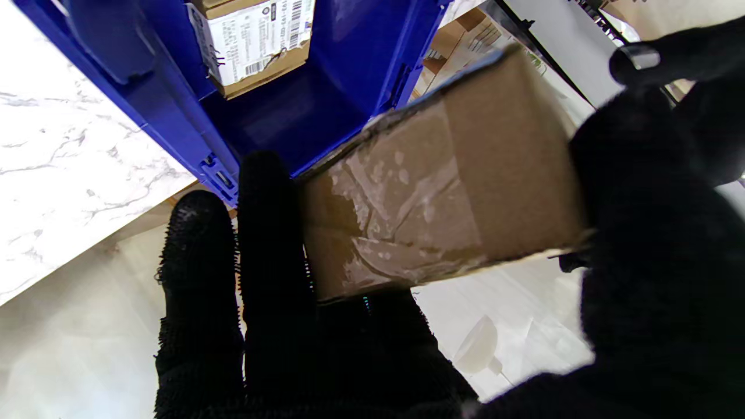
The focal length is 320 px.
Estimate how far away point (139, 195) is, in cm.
41.7
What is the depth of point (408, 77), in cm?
30.0
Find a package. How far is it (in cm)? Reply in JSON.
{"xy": [252, 32], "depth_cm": 27.7}
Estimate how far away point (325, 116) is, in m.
0.370
